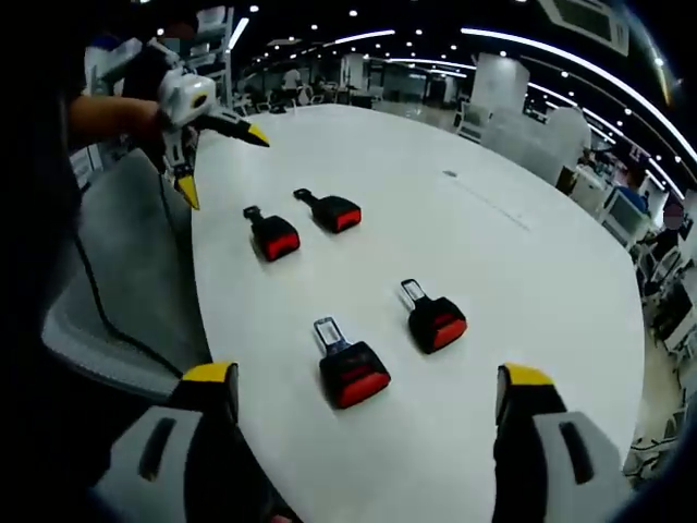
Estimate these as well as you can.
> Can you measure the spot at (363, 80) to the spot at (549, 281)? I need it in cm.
516.7 centimeters
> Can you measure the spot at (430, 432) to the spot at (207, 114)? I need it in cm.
46.8 centimeters
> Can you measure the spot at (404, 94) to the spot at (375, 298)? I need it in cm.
522.8 centimeters
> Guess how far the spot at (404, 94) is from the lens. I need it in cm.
381.4 centimeters
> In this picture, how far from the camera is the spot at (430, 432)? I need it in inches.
6.3 inches
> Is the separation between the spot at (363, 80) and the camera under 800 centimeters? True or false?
true
